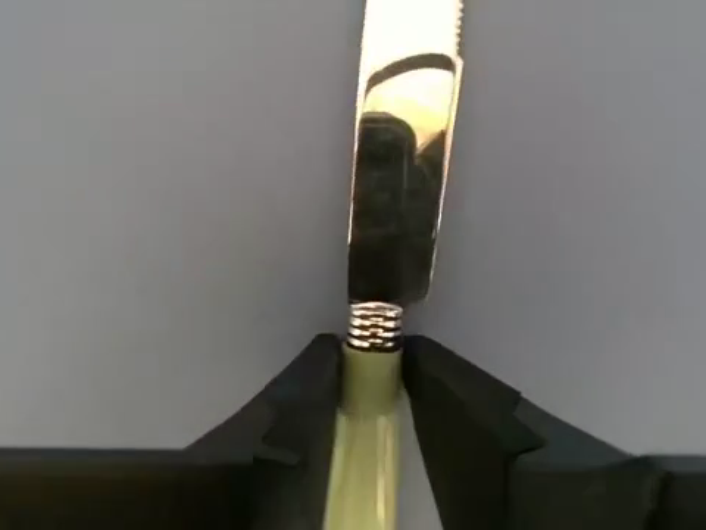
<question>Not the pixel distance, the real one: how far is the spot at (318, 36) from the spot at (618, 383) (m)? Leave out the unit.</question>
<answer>0.093</answer>
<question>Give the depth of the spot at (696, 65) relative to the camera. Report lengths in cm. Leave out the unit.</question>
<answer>8.7</answer>
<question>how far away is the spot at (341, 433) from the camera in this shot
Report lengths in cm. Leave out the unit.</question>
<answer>10.0</answer>
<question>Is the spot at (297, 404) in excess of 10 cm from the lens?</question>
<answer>No.</answer>
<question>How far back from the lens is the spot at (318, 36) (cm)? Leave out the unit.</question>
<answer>8.7</answer>
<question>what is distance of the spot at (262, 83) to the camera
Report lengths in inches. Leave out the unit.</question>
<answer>3.5</answer>
